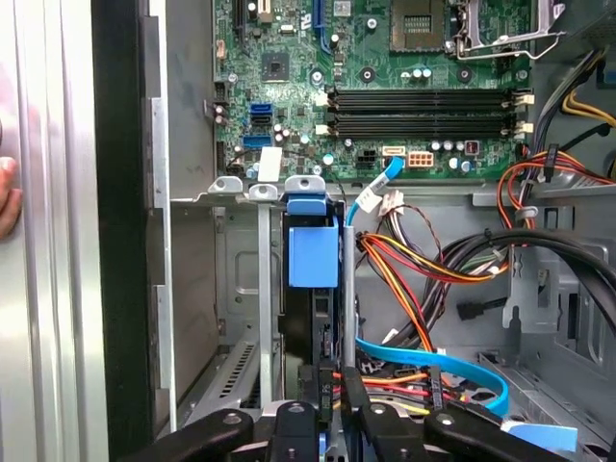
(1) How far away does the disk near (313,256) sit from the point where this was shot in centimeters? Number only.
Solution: 16.4
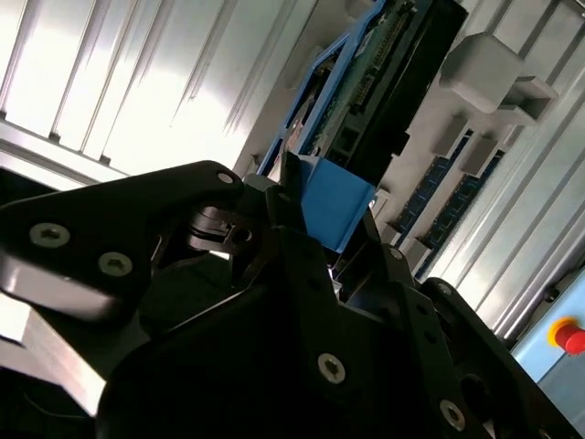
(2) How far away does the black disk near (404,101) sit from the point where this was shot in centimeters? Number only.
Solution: 12.0
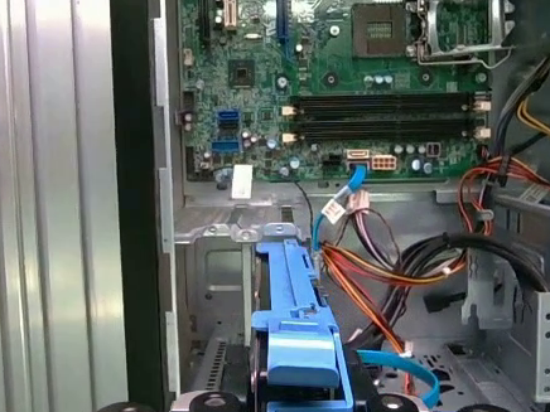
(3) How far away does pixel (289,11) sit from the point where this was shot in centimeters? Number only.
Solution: 38.6
